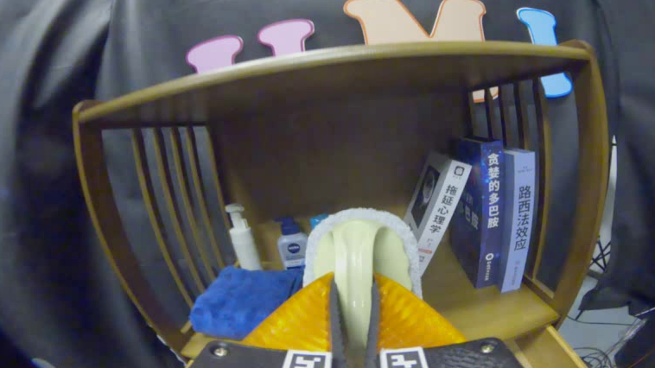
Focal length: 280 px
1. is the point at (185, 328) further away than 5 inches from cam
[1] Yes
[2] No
1
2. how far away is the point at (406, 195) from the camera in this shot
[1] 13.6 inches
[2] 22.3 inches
2
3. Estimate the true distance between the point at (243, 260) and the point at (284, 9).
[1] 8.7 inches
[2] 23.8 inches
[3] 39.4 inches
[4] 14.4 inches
2
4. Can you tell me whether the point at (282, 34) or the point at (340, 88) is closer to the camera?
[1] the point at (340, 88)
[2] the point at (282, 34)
1
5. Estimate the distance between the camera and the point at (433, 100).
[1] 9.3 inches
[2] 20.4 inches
2
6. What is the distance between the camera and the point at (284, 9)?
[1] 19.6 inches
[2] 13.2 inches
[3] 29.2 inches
1
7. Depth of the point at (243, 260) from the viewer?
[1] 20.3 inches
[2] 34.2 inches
1
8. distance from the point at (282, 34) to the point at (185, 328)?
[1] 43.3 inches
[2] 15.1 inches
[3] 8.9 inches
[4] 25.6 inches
4
